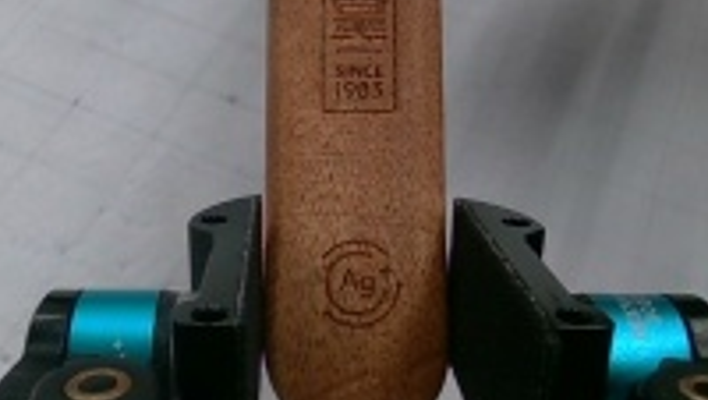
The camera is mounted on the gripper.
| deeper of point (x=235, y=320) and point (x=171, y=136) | Point (x=171, y=136) |
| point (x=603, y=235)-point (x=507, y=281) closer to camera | Point (x=507, y=281) |
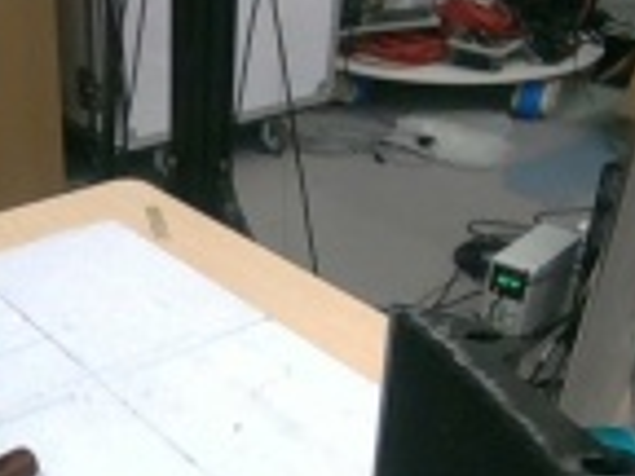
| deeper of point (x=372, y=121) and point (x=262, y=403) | Point (x=372, y=121) |
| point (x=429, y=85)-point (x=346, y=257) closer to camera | Point (x=346, y=257) |
